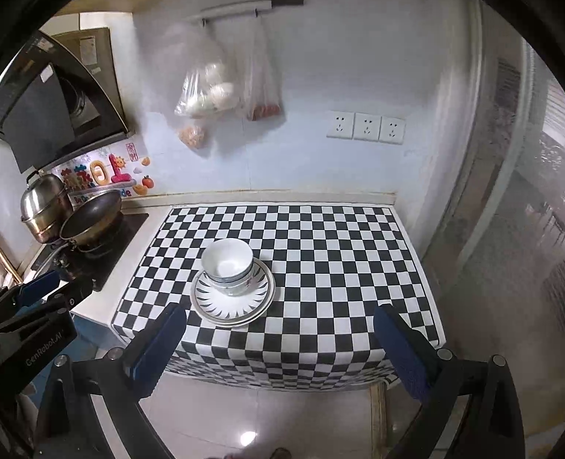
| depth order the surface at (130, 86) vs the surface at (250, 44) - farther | the surface at (130, 86) |
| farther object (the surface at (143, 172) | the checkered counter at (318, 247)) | the surface at (143, 172) |
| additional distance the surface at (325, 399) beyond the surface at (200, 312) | 0.413 m |
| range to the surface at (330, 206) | 0.745 m |
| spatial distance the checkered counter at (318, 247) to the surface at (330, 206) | 0.198 m |
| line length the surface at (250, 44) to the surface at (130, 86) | 0.429 m |
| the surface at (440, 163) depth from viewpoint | 0.509 m |
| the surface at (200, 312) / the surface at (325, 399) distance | 0.852 m |
